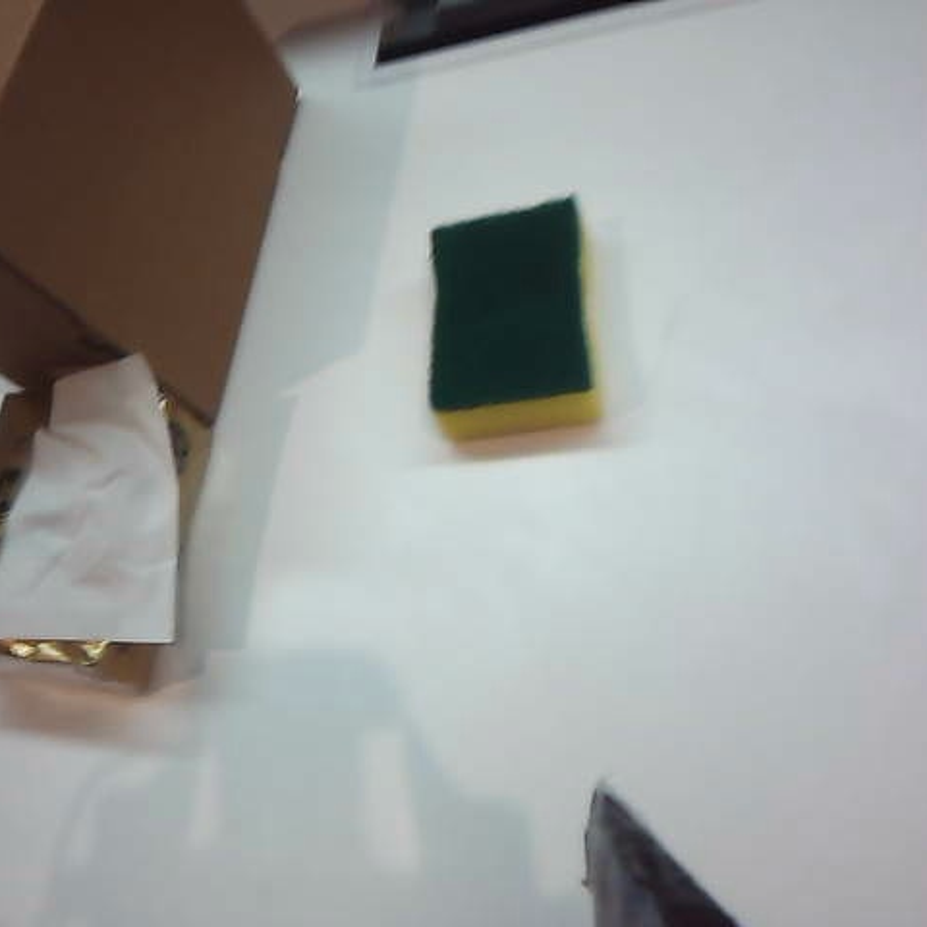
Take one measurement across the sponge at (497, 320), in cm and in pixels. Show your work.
True size ≈ 6.5 cm
Edges: (435, 327), (583, 311)
Size in the image = √((583 − 435)² + (327 − 311)²) = 149 px
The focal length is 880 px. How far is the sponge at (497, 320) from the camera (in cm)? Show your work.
Depth = focal length × true size ÷ size in the image = 880 × 6.5 ÷ 149 = 38.4 cm
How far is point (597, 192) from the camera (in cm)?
43.1
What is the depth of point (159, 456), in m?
0.40
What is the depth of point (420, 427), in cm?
41.2
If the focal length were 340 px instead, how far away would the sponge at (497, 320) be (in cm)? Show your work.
Depth = focal length × true size ÷ size in the image = 340 × 6.5 ÷ 149 = 14.8 cm
